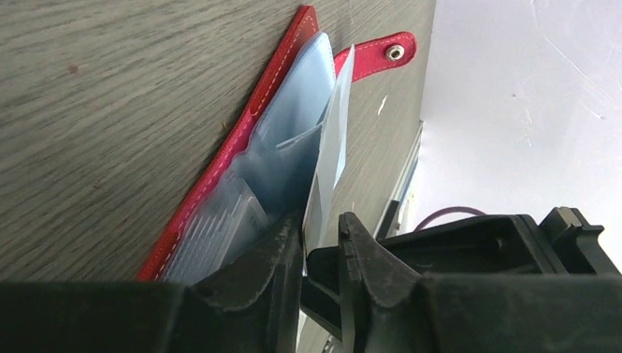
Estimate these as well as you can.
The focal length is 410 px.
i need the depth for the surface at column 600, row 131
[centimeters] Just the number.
56.3
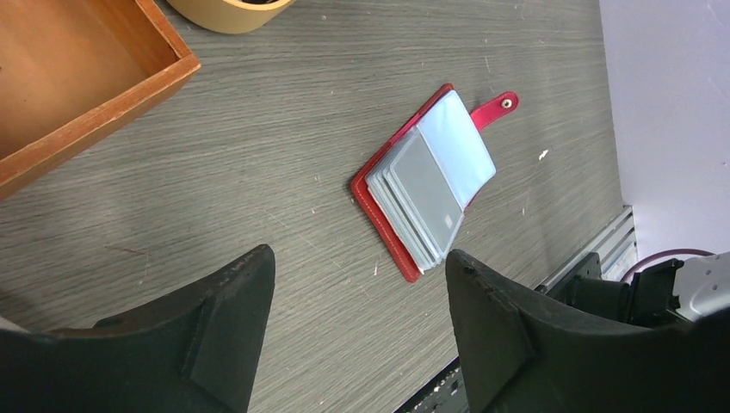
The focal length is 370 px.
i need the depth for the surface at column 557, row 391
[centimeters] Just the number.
6.4
